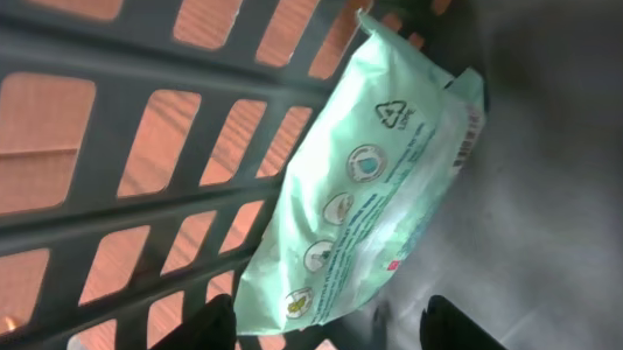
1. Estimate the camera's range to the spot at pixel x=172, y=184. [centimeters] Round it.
The range from the camera to the spot at pixel x=172, y=184 is 9 centimeters.
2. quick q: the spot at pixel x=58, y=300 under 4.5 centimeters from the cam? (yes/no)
No
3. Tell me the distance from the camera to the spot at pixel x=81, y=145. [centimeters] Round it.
The depth of the spot at pixel x=81, y=145 is 7 centimeters.
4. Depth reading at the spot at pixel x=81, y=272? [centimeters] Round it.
Along the camera's viewing axis, the spot at pixel x=81, y=272 is 9 centimeters out.
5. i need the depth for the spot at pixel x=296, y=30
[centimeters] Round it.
The spot at pixel x=296, y=30 is at a depth of 9 centimeters.
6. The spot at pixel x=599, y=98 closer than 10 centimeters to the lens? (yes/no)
No
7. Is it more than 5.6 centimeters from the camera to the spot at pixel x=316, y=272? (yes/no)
Yes
